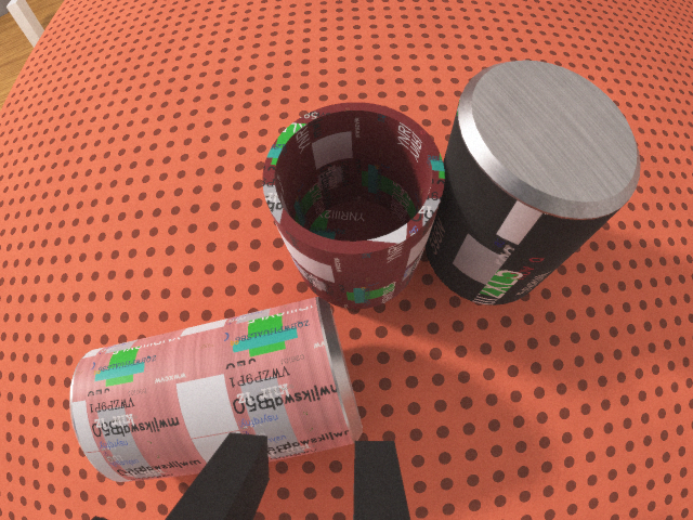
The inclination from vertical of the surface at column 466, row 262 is 0°.
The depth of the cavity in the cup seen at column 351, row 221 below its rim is 7.7 centimeters.
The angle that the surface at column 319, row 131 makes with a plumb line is 0°.
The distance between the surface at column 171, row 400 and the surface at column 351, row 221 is 13.9 centimeters.
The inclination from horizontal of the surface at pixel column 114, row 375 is 22°.
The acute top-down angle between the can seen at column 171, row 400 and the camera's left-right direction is 14°.
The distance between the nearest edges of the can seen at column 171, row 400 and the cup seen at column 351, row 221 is 0.7 centimeters.
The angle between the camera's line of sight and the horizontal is 68°.
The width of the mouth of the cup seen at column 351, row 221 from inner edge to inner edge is 6.2 centimeters.
